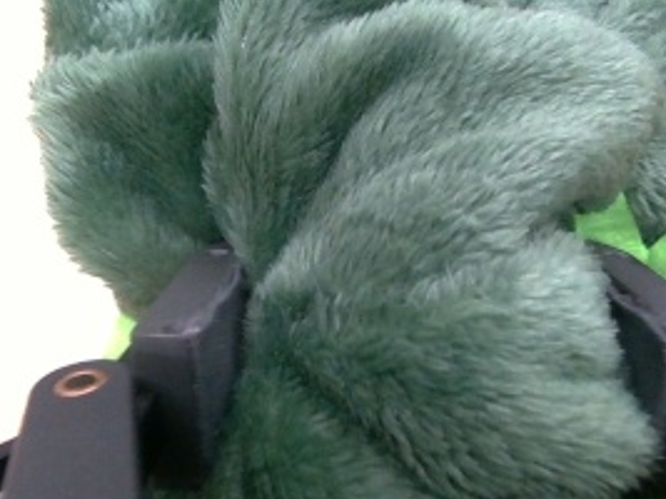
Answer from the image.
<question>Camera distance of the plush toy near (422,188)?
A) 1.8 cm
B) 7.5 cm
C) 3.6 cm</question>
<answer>B</answer>
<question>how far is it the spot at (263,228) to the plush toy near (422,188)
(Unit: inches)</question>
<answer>1.0 in</answer>
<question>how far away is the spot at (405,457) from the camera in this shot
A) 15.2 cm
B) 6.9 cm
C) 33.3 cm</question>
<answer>B</answer>
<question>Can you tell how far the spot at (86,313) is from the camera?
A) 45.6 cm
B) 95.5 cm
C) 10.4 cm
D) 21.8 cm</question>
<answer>C</answer>
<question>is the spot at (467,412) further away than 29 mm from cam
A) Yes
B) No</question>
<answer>A</answer>
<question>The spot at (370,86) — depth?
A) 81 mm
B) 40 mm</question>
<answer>A</answer>
